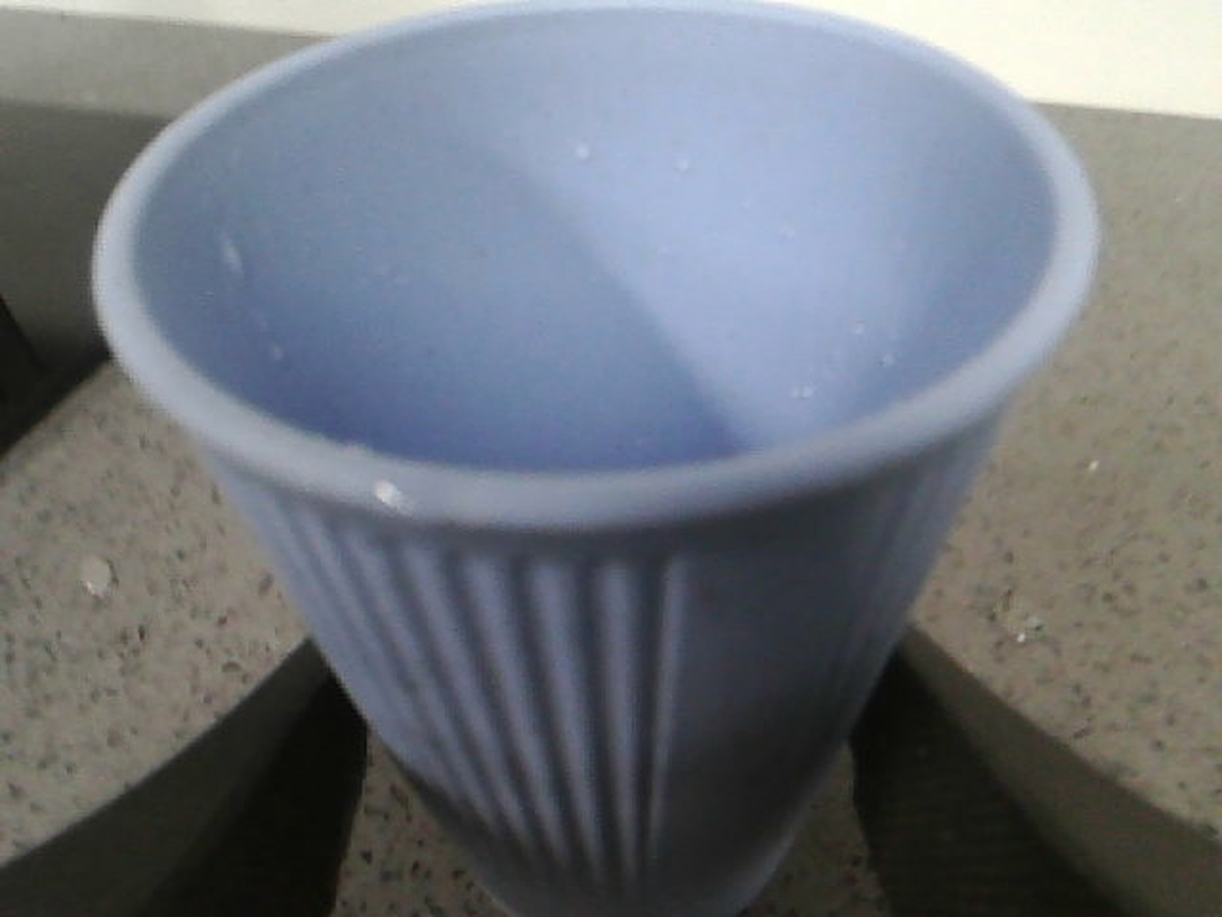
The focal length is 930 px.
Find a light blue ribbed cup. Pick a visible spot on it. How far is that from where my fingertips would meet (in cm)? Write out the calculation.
Where the fingertips would meet: at (623, 692), depth ≈ 11.7 cm
Light blue ribbed cup: at (596, 339), depth ≈ 13.2 cm
Forward = object depth − fingertip depth = 13.2 − 11.7 = 1.5 cm
Right of the fingertips ≈ -0.4 cm
Down from the fingertips ≈ -4.6 cm
Distance = √(forward² + right² + down²) = √(1.5² + (-0.4)² + (-4.6)²) = 4.9 cm
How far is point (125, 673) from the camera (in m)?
0.184
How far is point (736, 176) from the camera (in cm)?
11.5
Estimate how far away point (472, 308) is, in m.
0.123
